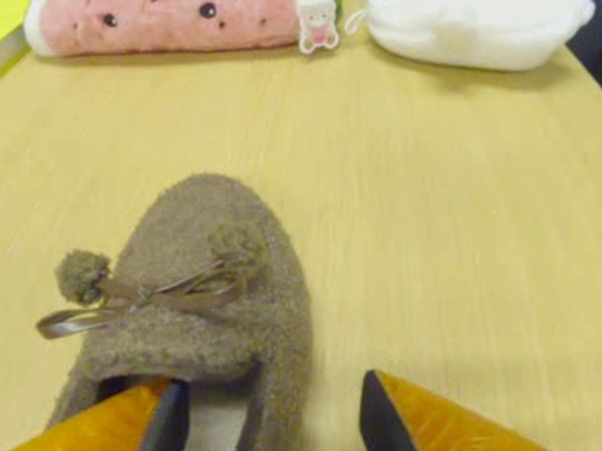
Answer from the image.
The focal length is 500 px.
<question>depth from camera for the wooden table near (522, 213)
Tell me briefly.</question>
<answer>Roughly 29.2 centimetres from the viewpoint.</answer>
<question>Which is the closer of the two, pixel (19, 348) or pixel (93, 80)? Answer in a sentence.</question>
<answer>The closer one is pixel (19, 348).</answer>
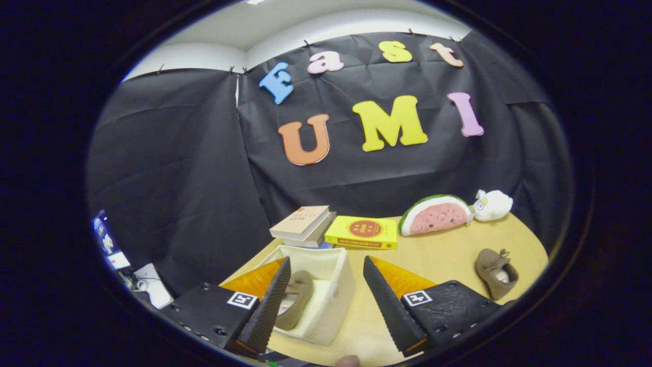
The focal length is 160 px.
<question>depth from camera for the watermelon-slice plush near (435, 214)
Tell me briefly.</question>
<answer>Roughly 51.6 centimetres from the viewpoint.</answer>
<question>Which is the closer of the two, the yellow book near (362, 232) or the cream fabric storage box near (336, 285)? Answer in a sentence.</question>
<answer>The closer one is the cream fabric storage box.</answer>
